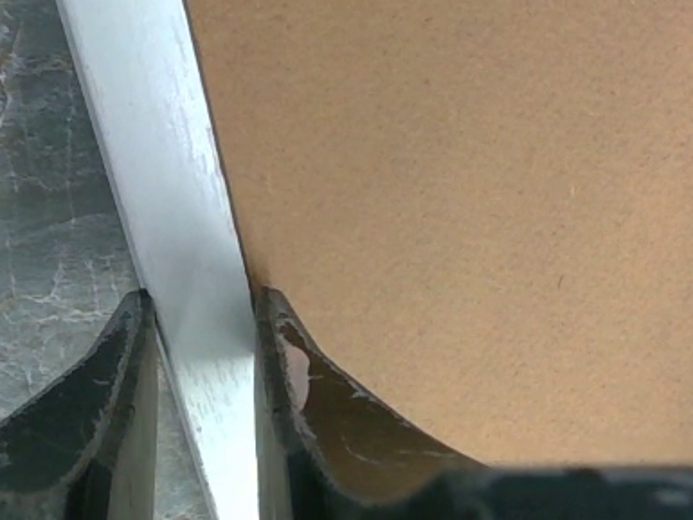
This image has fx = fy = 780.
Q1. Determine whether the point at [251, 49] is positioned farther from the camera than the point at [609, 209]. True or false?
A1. False.

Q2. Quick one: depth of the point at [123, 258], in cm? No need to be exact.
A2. 16

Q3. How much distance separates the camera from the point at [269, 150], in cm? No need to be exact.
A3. 15

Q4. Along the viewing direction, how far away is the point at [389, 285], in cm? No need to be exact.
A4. 17

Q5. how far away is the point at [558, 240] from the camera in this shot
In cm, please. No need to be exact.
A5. 18

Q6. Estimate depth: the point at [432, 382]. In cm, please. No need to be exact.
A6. 18

